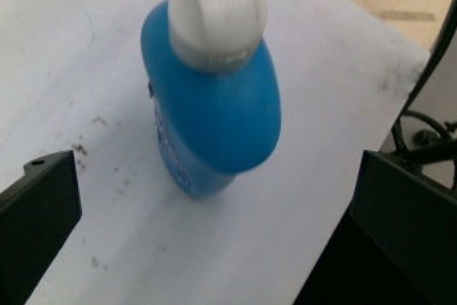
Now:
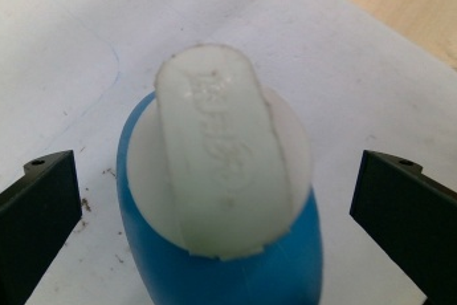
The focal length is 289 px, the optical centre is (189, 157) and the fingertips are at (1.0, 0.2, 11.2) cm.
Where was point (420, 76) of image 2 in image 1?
[344, 18]
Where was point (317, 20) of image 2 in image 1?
out of view
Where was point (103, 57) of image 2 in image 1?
[77, 20]
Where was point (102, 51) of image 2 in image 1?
[75, 14]
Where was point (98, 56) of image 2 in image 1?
[72, 19]
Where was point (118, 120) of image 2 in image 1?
[100, 74]
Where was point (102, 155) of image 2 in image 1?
[90, 106]
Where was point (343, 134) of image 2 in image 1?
[289, 70]
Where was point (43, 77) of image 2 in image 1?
[21, 42]
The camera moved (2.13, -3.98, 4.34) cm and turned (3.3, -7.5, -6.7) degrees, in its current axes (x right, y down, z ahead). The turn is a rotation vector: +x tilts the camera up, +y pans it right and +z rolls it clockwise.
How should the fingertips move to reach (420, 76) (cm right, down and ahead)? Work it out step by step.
In image 1: (344, 18)
Lens distortion: small
With the camera's turn undone = (344, 18) rotated by (-3.3, 7.5, 6.7) degrees = (408, 49)
Shift in y = 49 - 76 = -27 px
Pixels from centre = 49 - 157 = -108 px
Depth = (focal length * move down - pixels from centre * move ahead) / shift = (289 * (-3.98) - (-108) * 4.34) / (-27) = (-1150.22 - (-468.72)) / (-27) = -681.5 / (-27) = 25.2 cm
Right of the camera ~ 20.4 cm
Down from the camera ~ -7.2 cm
Offset = (right, down, depth) - fingertips = (20.4, -7.2, 25.2) - (1.0, 0.2, 11.2) = (19.4, -7.4, 14.0) cm
Would closing now pinch that exact spot? no
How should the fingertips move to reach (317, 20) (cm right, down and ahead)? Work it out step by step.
In image 1: out of view, so can't triangulate
Estimated depth ~ 27.6 cm
Right of the camera ~ 12.3 cm
Down from the camera ~ -13.3 cm
Offset = (right, down, depth) - fingertips = (12.3, -13.3, 27.6) - (1.0, 0.2, 11.2) = (11.3, -13.5, 16.4) cm
Would closing now pinch that exact spot? no
